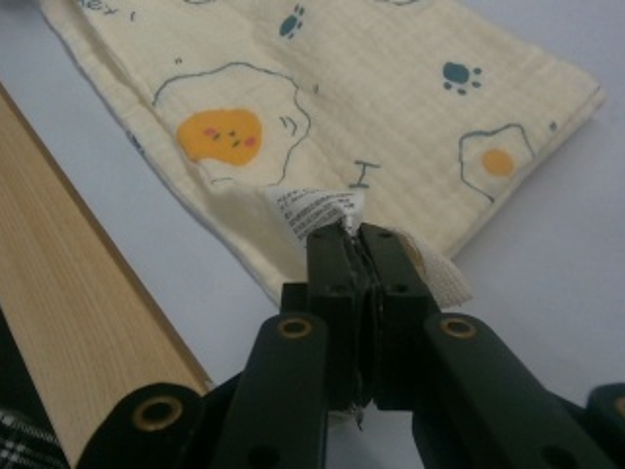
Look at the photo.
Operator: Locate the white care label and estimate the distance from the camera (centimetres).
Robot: x=319, y=210, 13 centimeters
